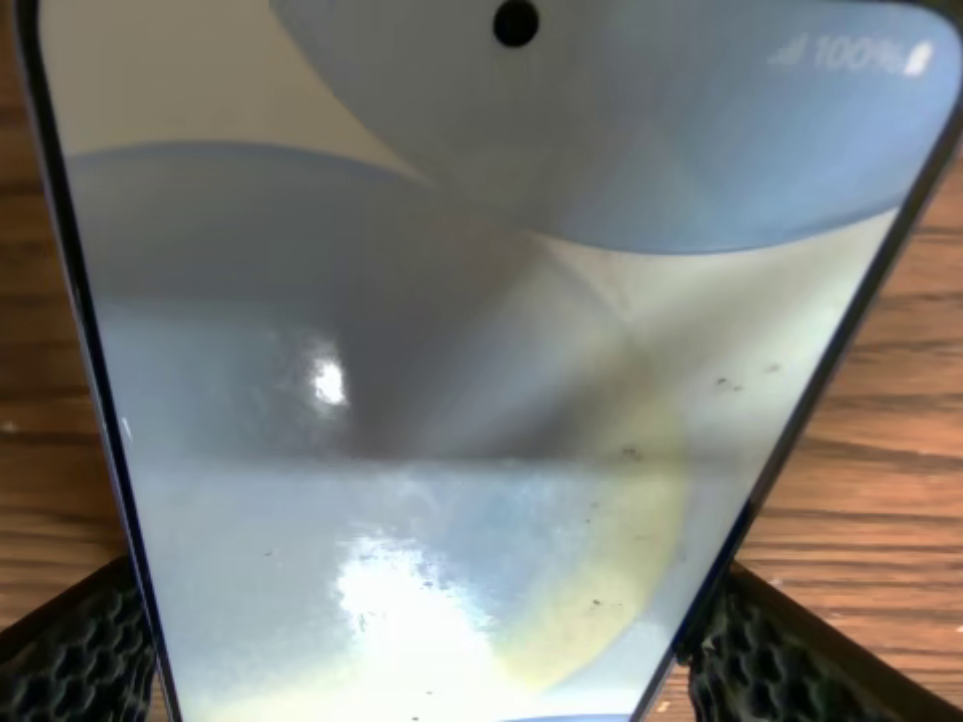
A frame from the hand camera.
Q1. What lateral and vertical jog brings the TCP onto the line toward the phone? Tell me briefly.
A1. Jog 0.9 cm right and 5.6 cm up.

